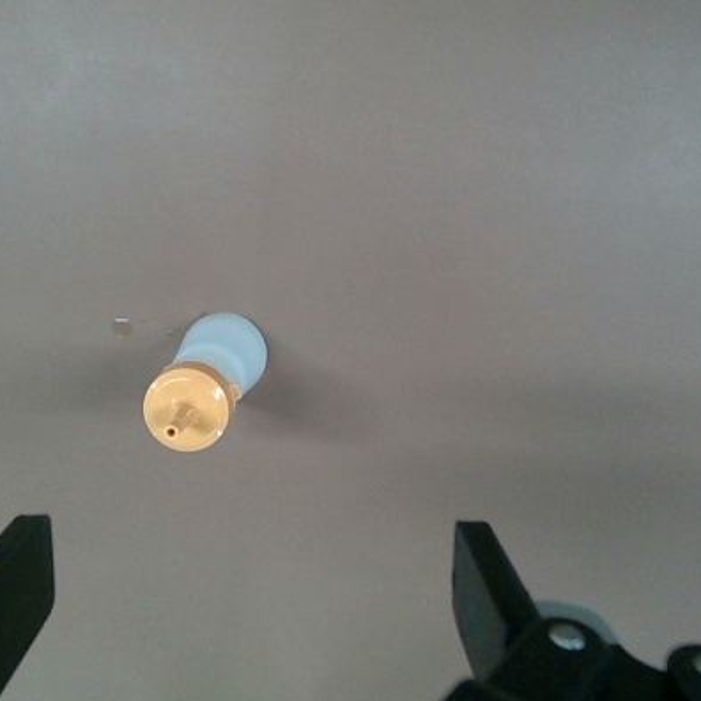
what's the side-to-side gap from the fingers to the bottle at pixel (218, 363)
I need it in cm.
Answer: 4.3 to the left
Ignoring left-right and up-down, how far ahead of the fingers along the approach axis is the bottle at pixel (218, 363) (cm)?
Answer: 29.0
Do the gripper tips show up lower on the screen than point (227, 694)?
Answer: no
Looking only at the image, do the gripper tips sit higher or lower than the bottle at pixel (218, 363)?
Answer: lower
